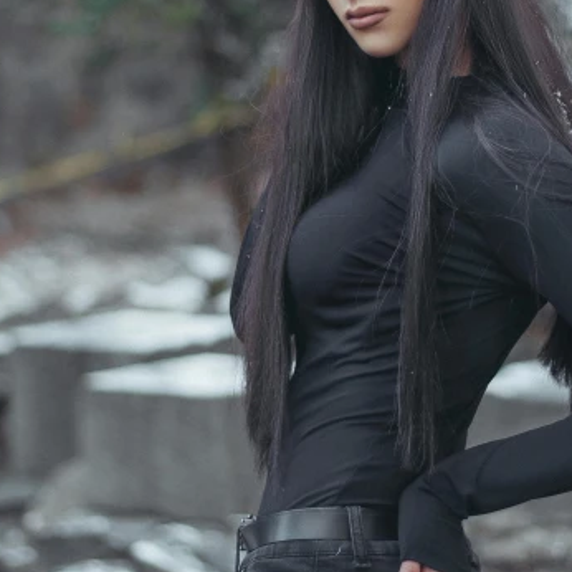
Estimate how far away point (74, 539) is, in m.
5.281
